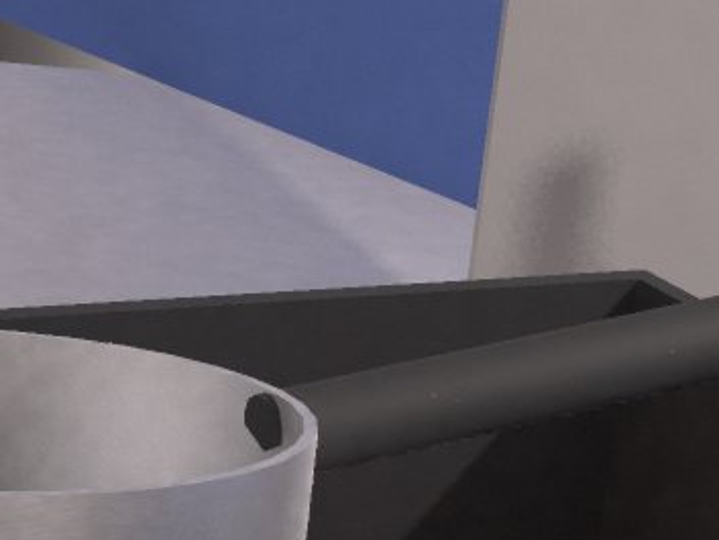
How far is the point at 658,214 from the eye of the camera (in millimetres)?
1953

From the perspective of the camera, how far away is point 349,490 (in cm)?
63.2

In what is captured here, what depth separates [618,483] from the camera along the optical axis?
0.68 metres

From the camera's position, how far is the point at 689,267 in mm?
1971

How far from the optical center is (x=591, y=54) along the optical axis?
6.239 feet
